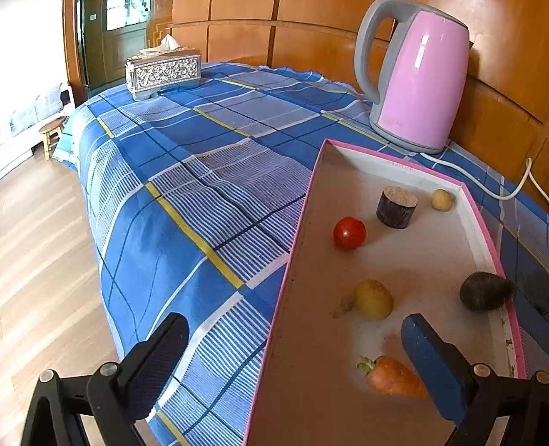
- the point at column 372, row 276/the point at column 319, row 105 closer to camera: point at column 372, row 276
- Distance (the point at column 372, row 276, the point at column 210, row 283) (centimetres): 11.8
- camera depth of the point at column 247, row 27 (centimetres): 65.9
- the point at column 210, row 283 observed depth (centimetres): 17.2
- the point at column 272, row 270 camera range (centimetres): 17.8
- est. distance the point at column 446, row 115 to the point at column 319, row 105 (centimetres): 23.4
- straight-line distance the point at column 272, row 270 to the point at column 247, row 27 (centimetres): 83.9
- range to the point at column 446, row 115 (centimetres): 30.4
